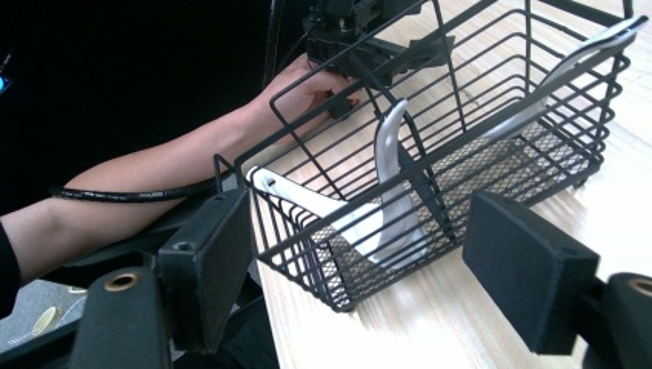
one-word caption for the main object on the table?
Basket
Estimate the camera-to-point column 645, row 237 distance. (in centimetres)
20.7cm from the camera.
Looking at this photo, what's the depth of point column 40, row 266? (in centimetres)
It's about 34.1cm away.
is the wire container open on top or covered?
Open on top
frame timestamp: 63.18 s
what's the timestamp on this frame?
63.18 s
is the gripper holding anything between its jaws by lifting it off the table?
No, nothing is being lifted off the table.
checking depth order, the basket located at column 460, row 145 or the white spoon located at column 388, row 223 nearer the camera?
The basket, it seems.
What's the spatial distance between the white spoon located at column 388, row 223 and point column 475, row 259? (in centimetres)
The distance is about 8.5cm.
